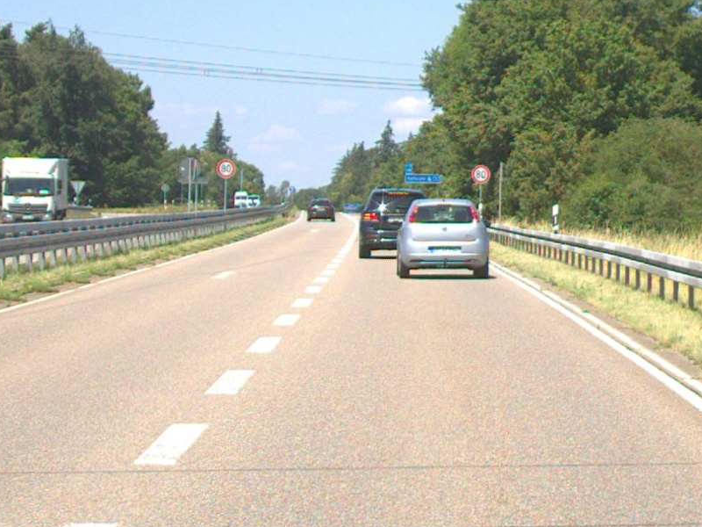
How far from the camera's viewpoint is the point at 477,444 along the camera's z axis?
60.1 ft

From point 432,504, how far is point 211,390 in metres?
8.17

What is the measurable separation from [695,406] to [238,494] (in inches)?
279

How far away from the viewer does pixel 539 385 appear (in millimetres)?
23735

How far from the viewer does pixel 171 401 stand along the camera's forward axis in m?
21.7

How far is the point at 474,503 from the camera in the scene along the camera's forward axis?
1477 cm

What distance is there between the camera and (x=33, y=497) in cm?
1512

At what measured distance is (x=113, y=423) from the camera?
64.9ft

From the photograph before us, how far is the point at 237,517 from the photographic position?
1417cm

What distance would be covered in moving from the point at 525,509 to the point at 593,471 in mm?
1999

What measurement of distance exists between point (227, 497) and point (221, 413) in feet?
18.0

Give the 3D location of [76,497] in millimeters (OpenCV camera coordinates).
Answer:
(-1371, 1163, 15140)

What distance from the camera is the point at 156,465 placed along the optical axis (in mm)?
16892

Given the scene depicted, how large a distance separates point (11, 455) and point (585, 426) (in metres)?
3.94

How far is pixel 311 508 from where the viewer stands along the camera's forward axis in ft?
48.0

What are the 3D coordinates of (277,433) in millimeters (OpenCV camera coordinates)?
(-462, 1069, 19068)

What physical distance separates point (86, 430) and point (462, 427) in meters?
2.40

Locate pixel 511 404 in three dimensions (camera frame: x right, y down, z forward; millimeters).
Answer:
(1158, 1009, 21676)
